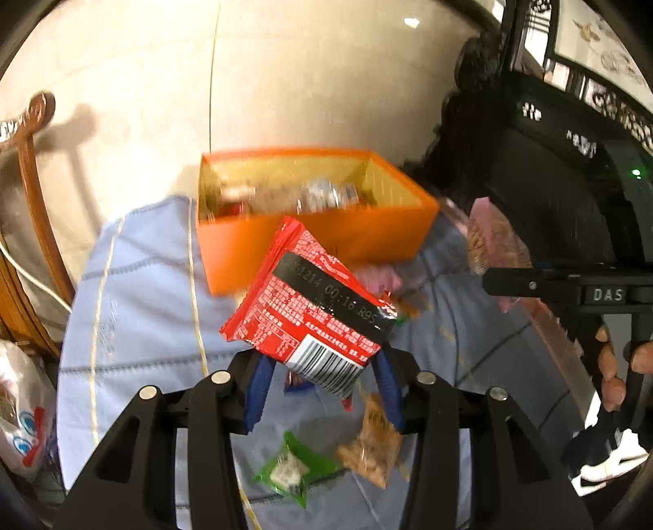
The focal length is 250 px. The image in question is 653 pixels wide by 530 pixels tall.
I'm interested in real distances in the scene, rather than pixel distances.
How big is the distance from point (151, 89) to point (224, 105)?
0.480ft

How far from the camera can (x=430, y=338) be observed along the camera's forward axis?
0.32 meters

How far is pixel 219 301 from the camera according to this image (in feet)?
1.01

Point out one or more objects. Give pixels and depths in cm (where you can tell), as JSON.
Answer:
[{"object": "round table", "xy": [135, 302], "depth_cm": 27.5}, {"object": "glossy cream tile floor", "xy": [306, 82], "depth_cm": 36.3}, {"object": "curved wooden chair", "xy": [33, 196]}]

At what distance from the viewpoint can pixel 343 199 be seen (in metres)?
0.41

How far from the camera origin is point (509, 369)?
292 mm

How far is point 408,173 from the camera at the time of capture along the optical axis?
487mm

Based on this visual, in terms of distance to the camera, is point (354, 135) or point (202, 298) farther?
point (354, 135)

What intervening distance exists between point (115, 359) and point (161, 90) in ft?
1.39

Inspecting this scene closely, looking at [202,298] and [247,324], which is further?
[202,298]

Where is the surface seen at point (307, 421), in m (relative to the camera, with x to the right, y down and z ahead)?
(-0.015, 0.157, 0.224)

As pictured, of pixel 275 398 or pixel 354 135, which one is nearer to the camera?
pixel 275 398

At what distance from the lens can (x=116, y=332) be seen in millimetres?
238

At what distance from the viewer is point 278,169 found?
0.43m

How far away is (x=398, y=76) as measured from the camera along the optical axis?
390 mm

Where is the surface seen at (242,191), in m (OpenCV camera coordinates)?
(-0.138, -0.133, 0.404)

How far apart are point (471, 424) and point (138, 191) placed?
579mm

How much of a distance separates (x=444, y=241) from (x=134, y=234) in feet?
2.03
